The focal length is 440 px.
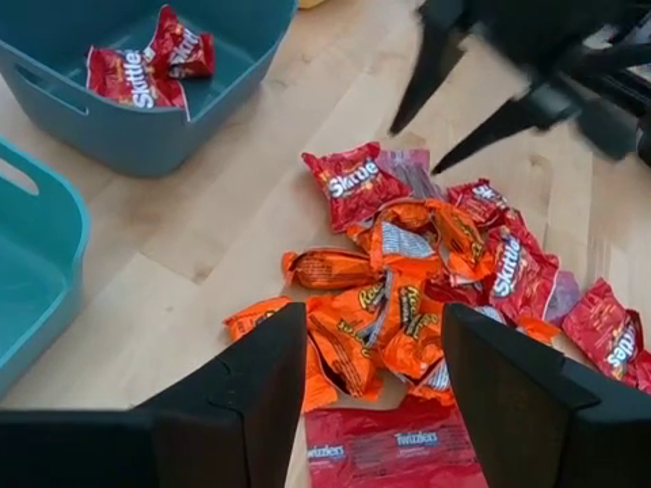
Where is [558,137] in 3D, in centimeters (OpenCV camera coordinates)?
(27.4, -12.6, 51.1)

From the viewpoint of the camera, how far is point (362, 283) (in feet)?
1.000

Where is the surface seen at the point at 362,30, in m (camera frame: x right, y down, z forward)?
(0.043, -0.246, 0.507)

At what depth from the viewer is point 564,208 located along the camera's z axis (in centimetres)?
44.4

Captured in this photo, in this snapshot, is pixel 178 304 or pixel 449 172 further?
pixel 449 172

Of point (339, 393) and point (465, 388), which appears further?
point (339, 393)

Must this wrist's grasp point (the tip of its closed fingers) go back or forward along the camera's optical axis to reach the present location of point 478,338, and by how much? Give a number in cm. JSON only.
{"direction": "back", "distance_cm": 2.4}

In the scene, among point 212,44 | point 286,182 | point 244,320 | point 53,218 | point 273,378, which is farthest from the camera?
point 212,44

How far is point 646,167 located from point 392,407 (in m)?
0.483

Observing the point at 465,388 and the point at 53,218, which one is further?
the point at 53,218

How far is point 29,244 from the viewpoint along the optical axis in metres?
0.260

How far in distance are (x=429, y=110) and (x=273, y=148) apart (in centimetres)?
19.0

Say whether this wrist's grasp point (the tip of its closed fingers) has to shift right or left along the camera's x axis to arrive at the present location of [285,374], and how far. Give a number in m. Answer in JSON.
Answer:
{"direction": "left", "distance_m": 0.020}

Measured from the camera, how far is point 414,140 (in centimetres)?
43.0

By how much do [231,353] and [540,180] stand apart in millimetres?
458

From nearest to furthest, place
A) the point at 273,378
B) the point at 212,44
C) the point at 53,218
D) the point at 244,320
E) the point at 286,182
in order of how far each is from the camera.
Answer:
the point at 273,378 < the point at 53,218 < the point at 244,320 < the point at 286,182 < the point at 212,44

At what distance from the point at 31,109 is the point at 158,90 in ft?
0.296

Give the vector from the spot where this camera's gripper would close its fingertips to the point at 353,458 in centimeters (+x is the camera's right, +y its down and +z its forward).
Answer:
(0.3, 10.5, 14.4)

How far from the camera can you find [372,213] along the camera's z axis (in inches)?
14.03

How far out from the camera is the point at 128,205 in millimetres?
303

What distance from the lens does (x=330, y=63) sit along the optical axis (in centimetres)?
45.6

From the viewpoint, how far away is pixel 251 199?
1.102ft

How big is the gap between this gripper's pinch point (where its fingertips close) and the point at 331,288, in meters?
0.198

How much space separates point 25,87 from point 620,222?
537 mm

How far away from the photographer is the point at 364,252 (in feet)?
1.108

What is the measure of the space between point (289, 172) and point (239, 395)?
1.014 ft

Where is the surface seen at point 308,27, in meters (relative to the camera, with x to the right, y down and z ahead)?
(-0.018, -0.234, 0.478)
